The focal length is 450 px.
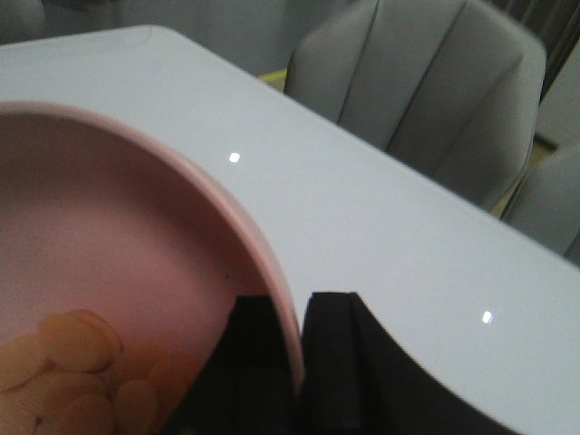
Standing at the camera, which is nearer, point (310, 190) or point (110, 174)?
point (110, 174)

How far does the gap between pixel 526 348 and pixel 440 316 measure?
0.09m

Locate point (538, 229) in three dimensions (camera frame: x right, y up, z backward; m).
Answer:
(0.430, -0.038, -0.770)

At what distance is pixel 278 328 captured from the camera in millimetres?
98

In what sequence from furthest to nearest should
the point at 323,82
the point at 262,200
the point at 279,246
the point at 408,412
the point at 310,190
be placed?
the point at 323,82 > the point at 310,190 > the point at 262,200 > the point at 279,246 > the point at 408,412

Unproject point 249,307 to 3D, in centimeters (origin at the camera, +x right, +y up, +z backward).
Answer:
(-0.9, -2.4, -10.7)

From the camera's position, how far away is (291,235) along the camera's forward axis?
482 mm

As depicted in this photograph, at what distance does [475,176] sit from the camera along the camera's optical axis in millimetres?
801

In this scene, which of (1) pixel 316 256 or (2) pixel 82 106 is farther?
(2) pixel 82 106

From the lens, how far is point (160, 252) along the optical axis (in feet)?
0.48

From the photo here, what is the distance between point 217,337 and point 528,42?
34.52 inches

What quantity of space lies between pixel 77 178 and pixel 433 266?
0.43 m

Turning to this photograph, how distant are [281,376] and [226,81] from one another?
70.6 centimetres

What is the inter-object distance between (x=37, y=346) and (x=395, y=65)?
0.88 metres

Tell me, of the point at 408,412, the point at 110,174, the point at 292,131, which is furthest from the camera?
the point at 292,131

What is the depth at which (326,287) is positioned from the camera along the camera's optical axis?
435 millimetres

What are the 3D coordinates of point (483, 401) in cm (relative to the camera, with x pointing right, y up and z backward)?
(16.4, -16.3, -37.6)

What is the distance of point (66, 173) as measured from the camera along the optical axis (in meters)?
0.14

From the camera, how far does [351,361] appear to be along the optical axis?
8.9cm

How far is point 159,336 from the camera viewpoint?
0.15m

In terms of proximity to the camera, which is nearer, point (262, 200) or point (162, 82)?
point (262, 200)

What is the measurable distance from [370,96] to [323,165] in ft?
1.30

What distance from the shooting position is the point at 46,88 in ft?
1.95
